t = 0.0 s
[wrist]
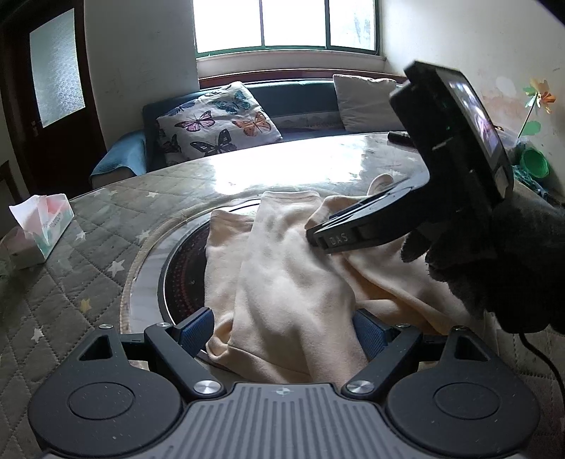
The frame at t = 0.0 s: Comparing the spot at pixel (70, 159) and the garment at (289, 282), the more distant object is the spot at pixel (70, 159).
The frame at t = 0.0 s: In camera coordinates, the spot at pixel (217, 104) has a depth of 1.3 m.
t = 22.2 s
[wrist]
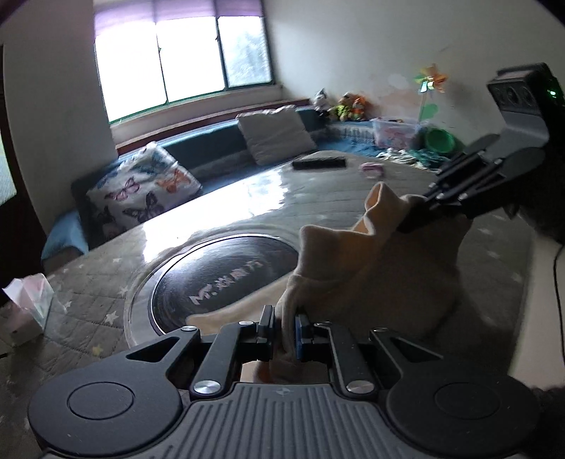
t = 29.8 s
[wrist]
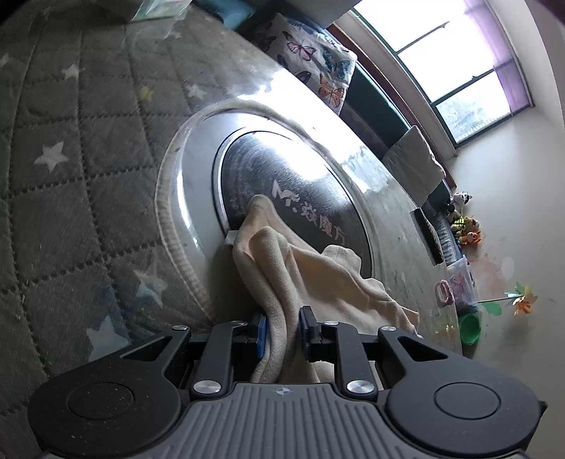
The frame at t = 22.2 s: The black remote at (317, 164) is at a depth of 0.7 m.
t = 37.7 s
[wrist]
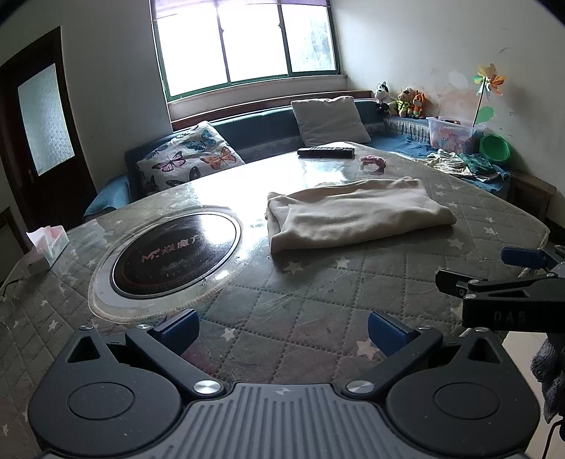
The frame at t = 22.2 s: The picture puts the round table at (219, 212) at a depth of 0.5 m.
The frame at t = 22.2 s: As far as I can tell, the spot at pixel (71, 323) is 0.3 m from the camera.
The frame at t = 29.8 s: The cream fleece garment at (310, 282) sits 0.2 m from the camera.
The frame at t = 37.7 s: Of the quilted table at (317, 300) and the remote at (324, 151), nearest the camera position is the quilted table.
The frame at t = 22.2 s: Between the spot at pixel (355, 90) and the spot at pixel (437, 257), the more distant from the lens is the spot at pixel (355, 90).
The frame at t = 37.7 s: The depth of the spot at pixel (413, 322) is 0.2 m.
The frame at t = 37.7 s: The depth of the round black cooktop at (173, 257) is 0.4 m.
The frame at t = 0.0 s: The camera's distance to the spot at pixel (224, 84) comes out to 1.7 m.
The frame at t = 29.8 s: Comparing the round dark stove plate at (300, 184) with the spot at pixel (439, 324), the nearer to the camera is the round dark stove plate at (300, 184).
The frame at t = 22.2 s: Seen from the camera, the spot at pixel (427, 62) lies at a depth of 1.4 m.
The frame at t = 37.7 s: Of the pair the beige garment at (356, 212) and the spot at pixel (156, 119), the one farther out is the spot at pixel (156, 119).
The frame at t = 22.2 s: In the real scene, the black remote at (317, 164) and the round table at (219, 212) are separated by 0.3 m, point to point.
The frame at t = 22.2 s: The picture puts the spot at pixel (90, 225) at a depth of 1.3 m.
